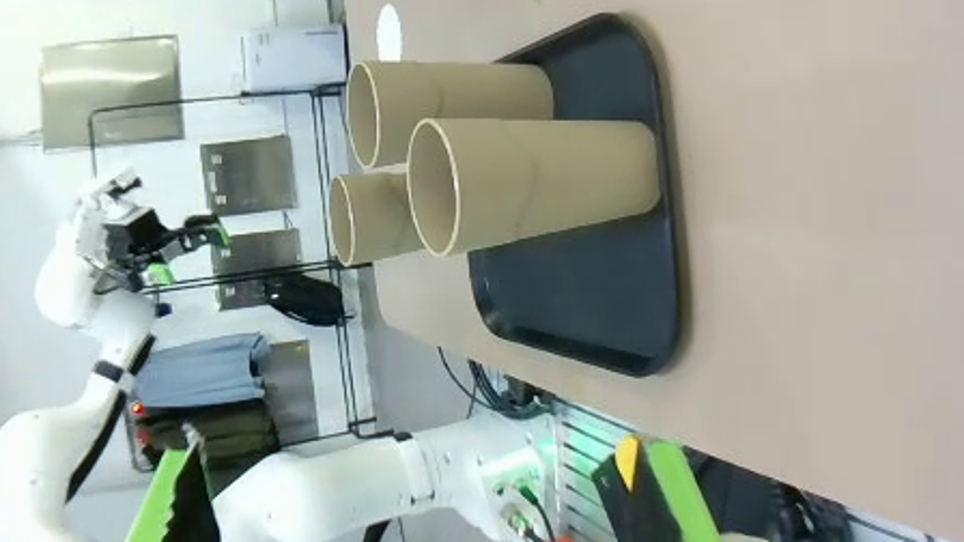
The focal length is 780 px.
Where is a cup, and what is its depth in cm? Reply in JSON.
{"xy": [392, 95], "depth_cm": 57.0}
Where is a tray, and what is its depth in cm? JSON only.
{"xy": [588, 295], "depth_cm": 62.3}
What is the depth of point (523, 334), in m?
0.73
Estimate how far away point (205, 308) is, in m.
4.21
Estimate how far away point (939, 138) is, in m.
0.30
